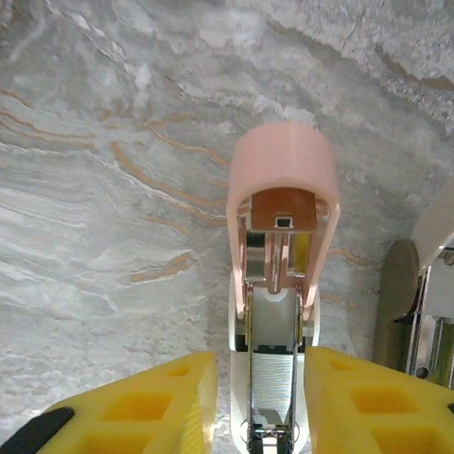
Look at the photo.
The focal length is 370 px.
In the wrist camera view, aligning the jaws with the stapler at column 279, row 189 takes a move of 0.1 in to the right and 1.9 in up.
